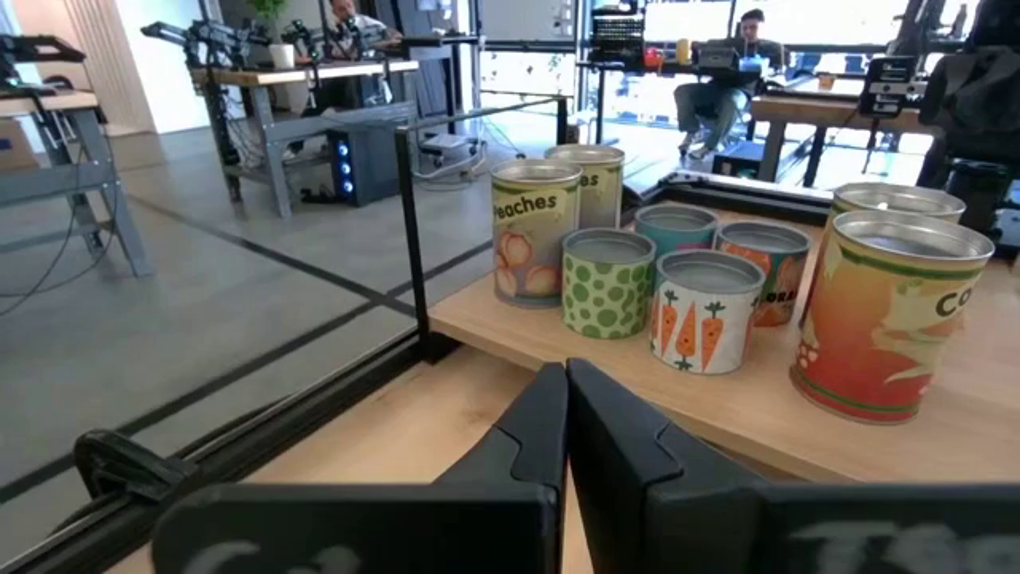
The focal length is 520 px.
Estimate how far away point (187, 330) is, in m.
1.960
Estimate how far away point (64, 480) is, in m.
1.313
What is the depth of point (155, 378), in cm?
168.6
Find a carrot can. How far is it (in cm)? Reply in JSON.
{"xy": [710, 281], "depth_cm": 31.9}
